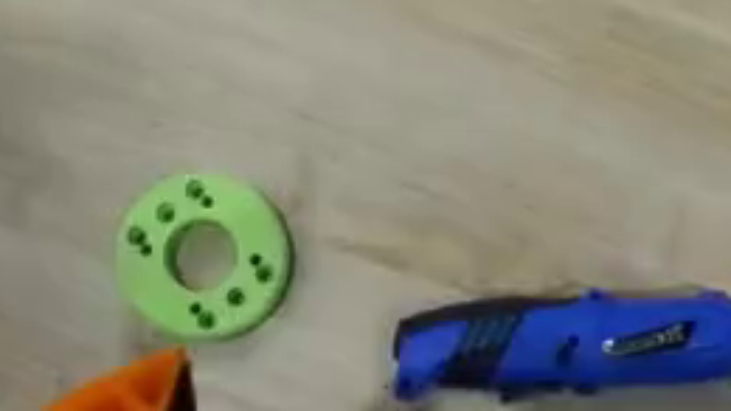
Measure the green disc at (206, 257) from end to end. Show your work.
Physical size ≈ 9.0 cm
Endpoints: (116, 257), (290, 257)
Size in the image = 290 - 116 = 174 px
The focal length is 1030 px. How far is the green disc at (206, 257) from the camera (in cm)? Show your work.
Distance = focal length × physical size / size in the image = 1030 × 9.0 / 174 = 53.3 cm
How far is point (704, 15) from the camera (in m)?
0.582
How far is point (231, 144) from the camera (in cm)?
56.0
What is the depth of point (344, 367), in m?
0.556
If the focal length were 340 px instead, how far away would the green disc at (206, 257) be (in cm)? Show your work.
Distance = focal length × physical size / size in the image = 340 × 9.0 / 174 = 17.6 cm
